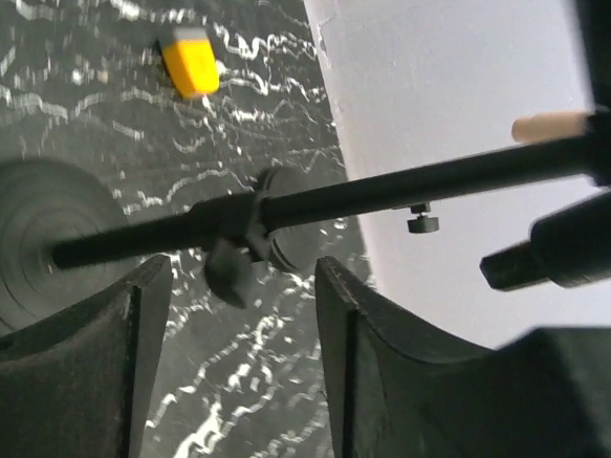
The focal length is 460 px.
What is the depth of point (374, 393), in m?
0.076
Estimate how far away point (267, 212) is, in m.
0.169
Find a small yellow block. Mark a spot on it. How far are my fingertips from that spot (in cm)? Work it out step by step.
Where the fingertips would meet: pixel (240, 265), depth: about 14.9 cm
Small yellow block: pixel (188, 55), depth: about 35.8 cm
Ahead = object depth - fingertip depth = 35.8 - 14.9 = 20.9 cm
Right of the fingertips: about -5.3 cm
Down from the fingertips: about -14.1 cm
Straight-line distance = sqrt(ahead^2 + right^2 + down^2) = sqrt(20.9^2 + (-5.3)^2 + (-14.1)^2) = 25.8 cm
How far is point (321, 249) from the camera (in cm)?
53.6
